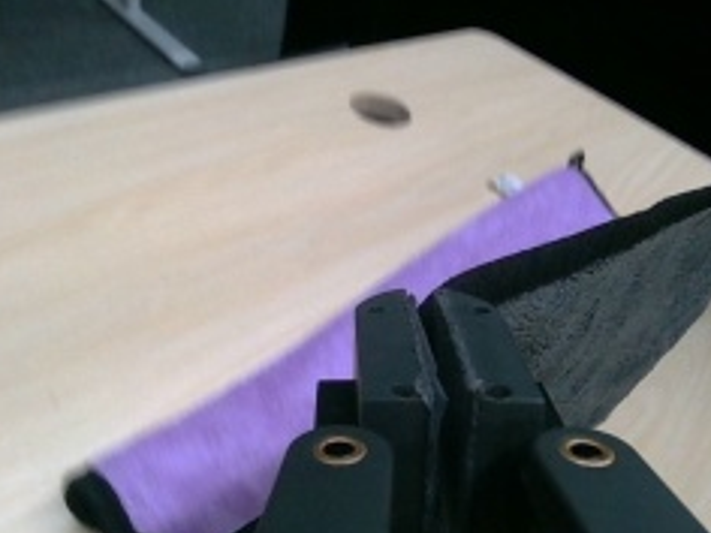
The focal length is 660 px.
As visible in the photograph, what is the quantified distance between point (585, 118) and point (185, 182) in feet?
1.228

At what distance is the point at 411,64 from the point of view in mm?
590

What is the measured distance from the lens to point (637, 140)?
0.578m

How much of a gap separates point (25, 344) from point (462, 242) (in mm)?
237

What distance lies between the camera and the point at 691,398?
1.136 ft

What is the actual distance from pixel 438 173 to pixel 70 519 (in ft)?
1.058

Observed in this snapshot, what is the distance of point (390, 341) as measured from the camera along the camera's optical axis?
94 millimetres

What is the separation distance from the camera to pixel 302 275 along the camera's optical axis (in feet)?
1.155

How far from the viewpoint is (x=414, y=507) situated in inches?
3.10

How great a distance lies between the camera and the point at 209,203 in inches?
14.99

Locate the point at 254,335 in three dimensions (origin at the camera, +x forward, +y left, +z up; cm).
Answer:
(31.3, 4.8, -3.3)

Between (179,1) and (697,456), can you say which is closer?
(697,456)

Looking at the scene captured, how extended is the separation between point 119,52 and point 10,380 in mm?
1914

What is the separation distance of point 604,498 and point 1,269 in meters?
0.315

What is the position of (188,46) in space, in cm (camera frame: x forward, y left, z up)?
(208.0, 52.1, 68.4)

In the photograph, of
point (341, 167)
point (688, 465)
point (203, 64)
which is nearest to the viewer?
point (688, 465)

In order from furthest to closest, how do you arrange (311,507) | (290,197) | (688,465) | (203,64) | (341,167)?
(203,64) → (341,167) → (290,197) → (688,465) → (311,507)

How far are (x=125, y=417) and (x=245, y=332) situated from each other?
0.230ft

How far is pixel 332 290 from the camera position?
34.8 cm

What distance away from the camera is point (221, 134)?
0.440 m

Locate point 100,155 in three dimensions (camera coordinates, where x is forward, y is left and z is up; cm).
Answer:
(39.4, 15.1, 6.6)

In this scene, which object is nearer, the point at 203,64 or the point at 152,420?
the point at 152,420
